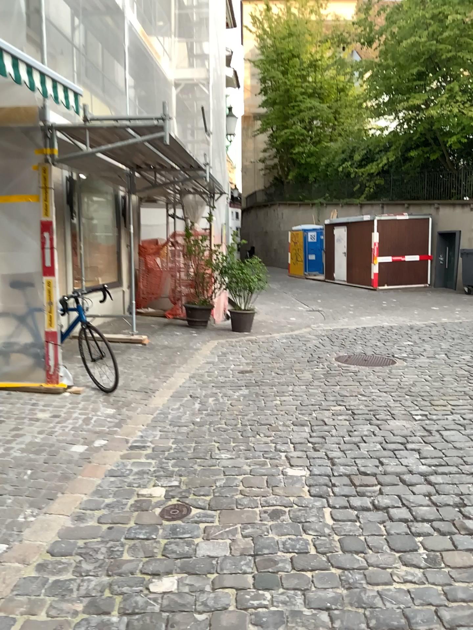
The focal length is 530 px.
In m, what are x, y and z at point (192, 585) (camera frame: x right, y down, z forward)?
(-0.19, 1.16, 2.23)

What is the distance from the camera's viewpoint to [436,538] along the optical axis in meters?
2.53

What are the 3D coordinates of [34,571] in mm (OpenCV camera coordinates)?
(-902, 1146, 2334)

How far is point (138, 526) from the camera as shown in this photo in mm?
2680

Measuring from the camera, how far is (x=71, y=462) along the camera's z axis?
339 cm

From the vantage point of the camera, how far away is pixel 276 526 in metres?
2.67

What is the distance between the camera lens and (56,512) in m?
2.82

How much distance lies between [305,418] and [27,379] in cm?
262

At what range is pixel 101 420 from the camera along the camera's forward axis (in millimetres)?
4148

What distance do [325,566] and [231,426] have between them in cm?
183

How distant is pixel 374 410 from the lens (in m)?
4.44

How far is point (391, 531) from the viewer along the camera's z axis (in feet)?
8.53

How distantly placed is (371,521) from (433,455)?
100 cm

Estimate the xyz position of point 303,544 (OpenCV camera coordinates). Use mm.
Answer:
(314, 1105, 2514)

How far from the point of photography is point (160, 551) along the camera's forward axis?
8.09 ft
